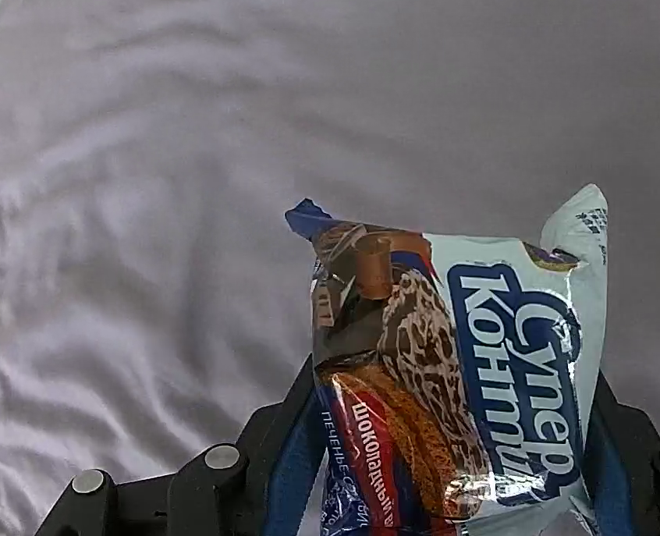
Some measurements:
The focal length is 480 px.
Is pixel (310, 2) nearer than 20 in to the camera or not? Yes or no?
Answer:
yes
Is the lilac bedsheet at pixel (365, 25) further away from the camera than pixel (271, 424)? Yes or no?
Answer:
yes
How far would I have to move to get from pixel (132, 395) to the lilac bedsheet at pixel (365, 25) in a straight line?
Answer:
22.0 cm
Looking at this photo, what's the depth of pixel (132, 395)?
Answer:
21.2 cm
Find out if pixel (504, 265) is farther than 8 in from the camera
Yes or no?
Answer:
no
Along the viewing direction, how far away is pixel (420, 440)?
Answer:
8.3 cm
